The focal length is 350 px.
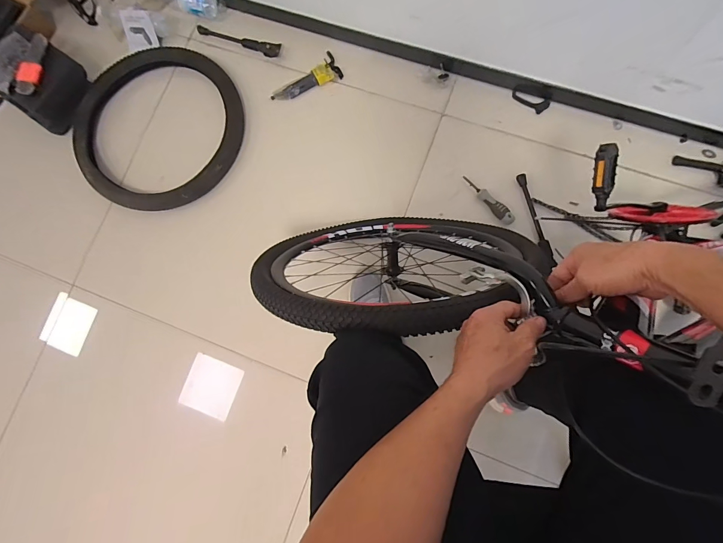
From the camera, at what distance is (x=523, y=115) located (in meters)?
0.928

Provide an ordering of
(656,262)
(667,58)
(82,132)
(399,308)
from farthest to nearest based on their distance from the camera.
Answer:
(82,132) → (667,58) → (399,308) → (656,262)

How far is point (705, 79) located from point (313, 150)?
0.937 metres

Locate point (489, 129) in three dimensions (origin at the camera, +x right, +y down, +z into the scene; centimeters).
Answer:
(34.1, -38.0, 93.7)

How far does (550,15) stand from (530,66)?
0.113m

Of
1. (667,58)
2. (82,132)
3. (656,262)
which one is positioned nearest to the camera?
(656,262)

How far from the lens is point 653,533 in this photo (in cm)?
36.9

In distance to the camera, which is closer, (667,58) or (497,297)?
(497,297)

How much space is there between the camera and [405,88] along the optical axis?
0.958 m

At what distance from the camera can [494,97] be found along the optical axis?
94.0 centimetres

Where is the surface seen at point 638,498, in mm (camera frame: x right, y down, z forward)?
(303, 248, 384)

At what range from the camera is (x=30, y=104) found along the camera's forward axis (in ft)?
2.945

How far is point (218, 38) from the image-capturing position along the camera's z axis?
1001mm

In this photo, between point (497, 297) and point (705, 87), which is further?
point (705, 87)

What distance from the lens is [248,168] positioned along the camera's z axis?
38.24 inches

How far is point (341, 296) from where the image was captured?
880 mm

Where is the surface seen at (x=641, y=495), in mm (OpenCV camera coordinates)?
(307, 246, 385)

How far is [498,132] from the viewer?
0.933 meters

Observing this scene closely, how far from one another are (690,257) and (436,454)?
0.291 m

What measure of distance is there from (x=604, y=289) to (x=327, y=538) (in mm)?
362

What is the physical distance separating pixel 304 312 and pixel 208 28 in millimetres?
979

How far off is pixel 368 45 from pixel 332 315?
2.723 ft

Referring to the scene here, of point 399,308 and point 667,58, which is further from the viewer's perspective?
point 667,58
